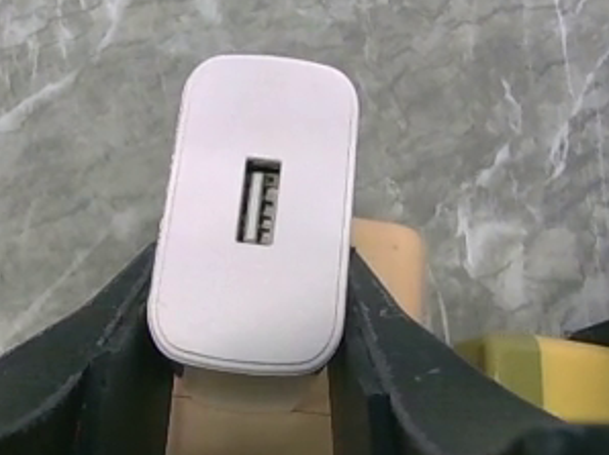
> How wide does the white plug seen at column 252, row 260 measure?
It measures about 2.7 cm.
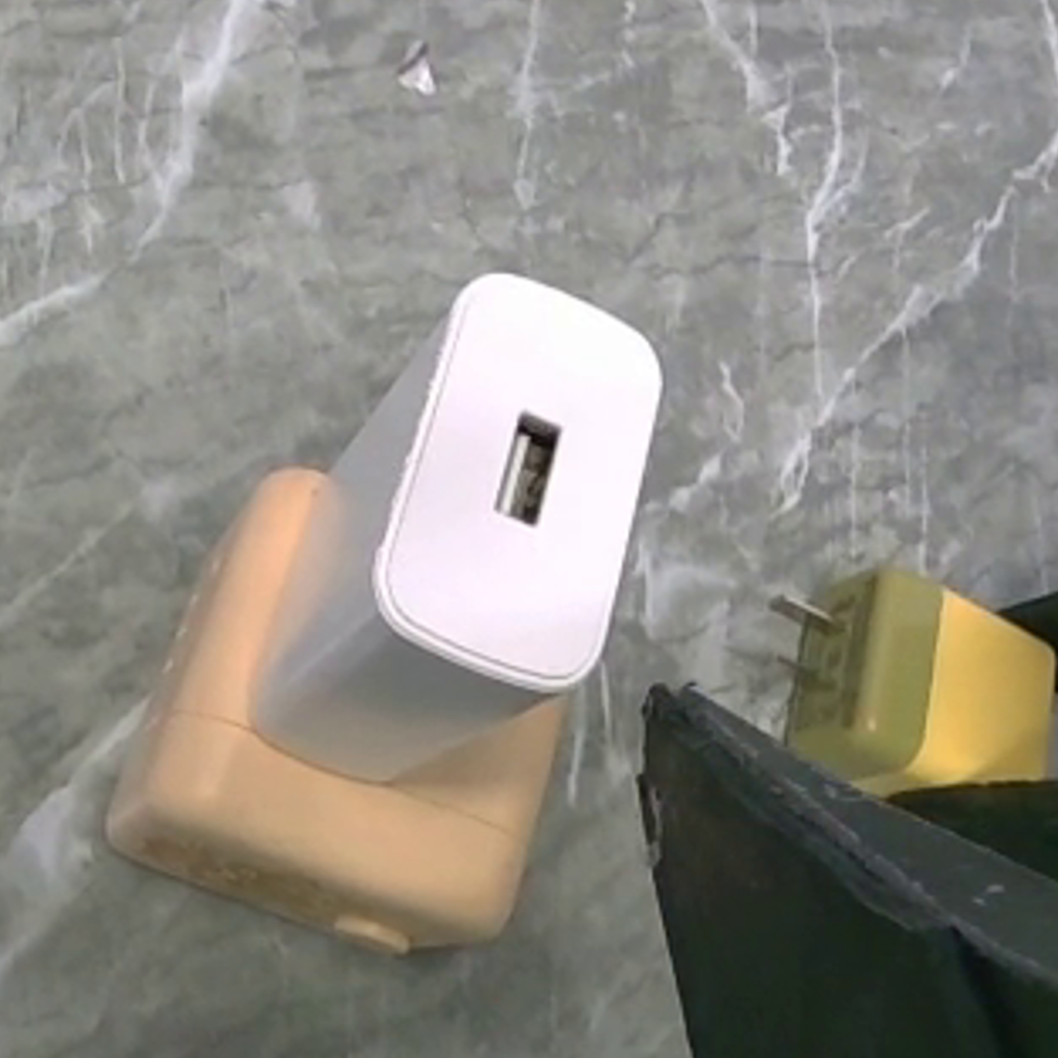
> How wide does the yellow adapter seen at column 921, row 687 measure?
It measures about 5.0 cm.
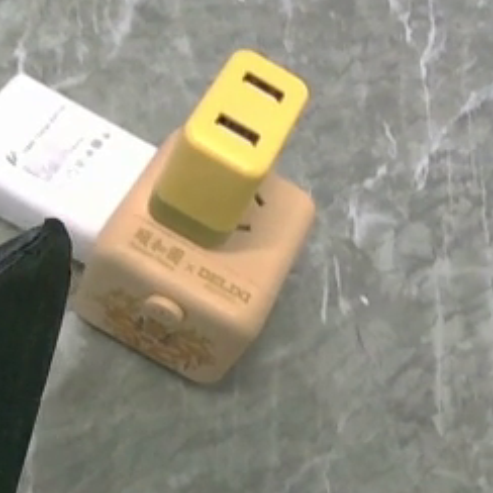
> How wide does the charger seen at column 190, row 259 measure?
It measures about 5.4 cm.
